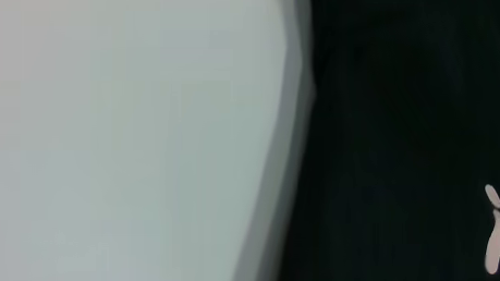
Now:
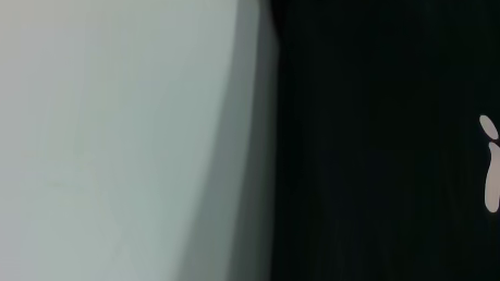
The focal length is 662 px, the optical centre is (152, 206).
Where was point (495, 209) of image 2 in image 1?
[494, 271]
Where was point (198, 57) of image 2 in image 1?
[246, 100]
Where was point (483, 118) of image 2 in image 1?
[488, 187]
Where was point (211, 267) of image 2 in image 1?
out of view
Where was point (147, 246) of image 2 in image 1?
[191, 261]
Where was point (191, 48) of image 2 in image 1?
[241, 92]
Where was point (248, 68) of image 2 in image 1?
[288, 115]
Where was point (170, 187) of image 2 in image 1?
[214, 212]
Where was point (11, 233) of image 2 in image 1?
[80, 233]
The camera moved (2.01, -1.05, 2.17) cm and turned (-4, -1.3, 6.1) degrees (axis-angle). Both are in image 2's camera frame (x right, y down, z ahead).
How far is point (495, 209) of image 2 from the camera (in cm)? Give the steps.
Same point in image 1: (494, 271)
Lens distortion: too large to triangulate
Estimated depth ≈ 29.3 cm
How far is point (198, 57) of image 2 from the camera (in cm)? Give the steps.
Same point in image 1: (246, 100)
Lens distortion: small
Without the rotation = (246, 100) rotated by (4, 1.3, -6.1) degrees = (248, 41)
Shift in x = 248 - 198 = 50 px
Pixels from centre = 248 - 152 = 96 px
Depth = (focal length * move right - pixels from centre * move ahead) / shift = (662 * 2.01 - 96 * 2.17) / 50 = (1330.62 - 208.32) / 50 = 1122.3 / 50 = 22.4 cm
